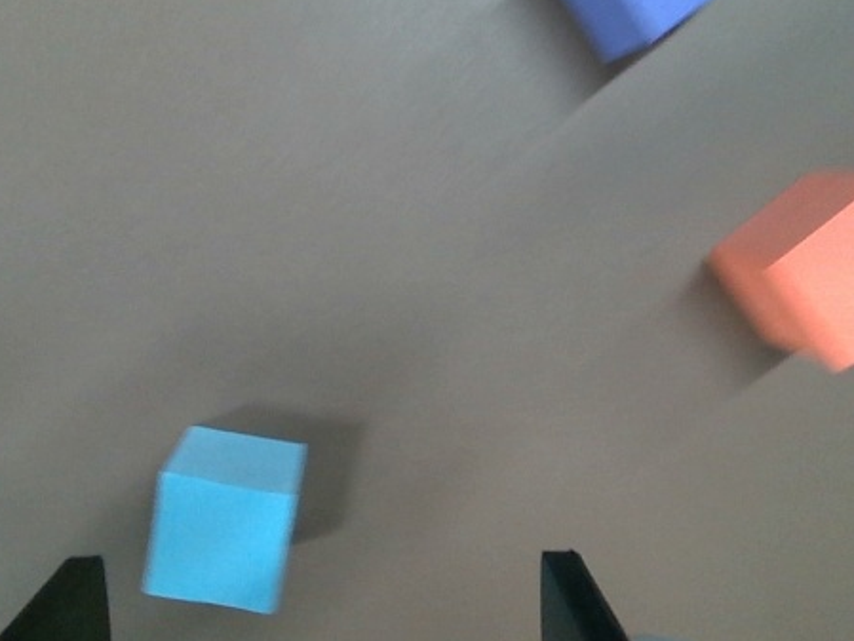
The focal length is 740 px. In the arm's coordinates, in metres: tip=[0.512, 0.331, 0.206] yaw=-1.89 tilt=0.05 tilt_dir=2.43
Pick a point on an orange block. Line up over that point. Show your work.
Orange block: pixel (845, 257)
Spot straight below the gripper: (356, 350)
Offset right in the image: about 0.209 m
Offset up in the image: about 0.050 m
Image right, in the arm's axes = (cos(yaw), sin(yaw)) = (cos(-1.89), sin(-1.89)) = (-0.314, -0.949)
Image up, in the arm's axes = (-sin(yaw), cos(yaw)) = (0.949, -0.314)
Move = offset right * image right + offset up * image up = 0.209 * (-0.314, -0.949) + 0.050 * (0.949, -0.314) = (-0.018, -0.214) m
Goal = tip + move = (0.512, 0.331) + (-0.018, -0.214) = (0.494, 0.117) m
Distance to move = sqrt((-0.018)^2 + (-0.214)^2) = 0.215 m
Lined up already (within 0.02 m)? 0.215 >= 0.02, so no
